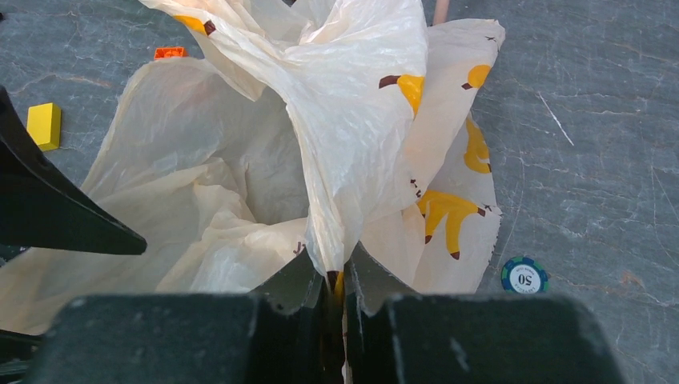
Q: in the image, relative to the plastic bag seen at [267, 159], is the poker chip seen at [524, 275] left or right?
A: right
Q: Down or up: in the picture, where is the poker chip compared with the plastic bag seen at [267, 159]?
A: down
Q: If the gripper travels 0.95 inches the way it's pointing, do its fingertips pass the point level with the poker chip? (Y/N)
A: N
